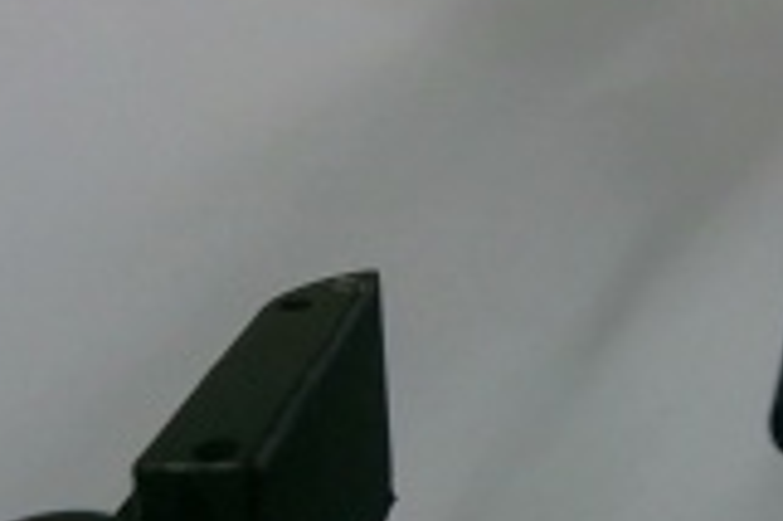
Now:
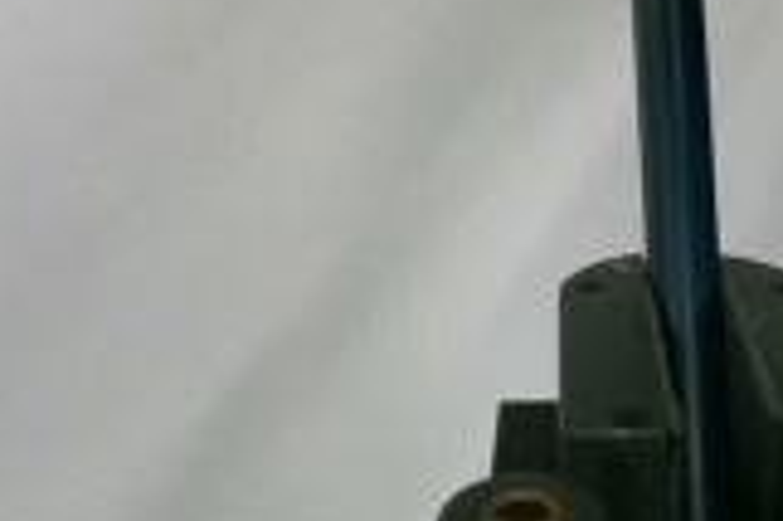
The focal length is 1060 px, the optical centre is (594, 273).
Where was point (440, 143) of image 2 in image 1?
[583, 252]
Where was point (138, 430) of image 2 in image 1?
hidden
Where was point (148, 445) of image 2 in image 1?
hidden
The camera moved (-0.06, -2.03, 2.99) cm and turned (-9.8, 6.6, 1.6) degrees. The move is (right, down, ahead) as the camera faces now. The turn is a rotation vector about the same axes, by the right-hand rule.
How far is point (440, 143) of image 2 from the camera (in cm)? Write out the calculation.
Same point in image 1: (583, 252)
Lens distortion: small
Without the rotation = (583, 252) rotated by (9.8, -6.6, -1.6) degrees = (455, 69)
Disparity in y = 69 - 143 = -74 px
Pixels from centre = 69 - 273 = -204 px
Depth = (focal length · move down - pixels from centre · move ahead) / disparity = (1060 · (-2.03) - (-204) · 2.99) / (-74) = (-2151.8 - (-609.96)) / (-74) = -1541.84 / (-74) = 20.8 cm
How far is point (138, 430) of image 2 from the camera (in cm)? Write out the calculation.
Same point in image 1: hidden, so can't triangulate
Depth by eye ≈ 16.4 cm
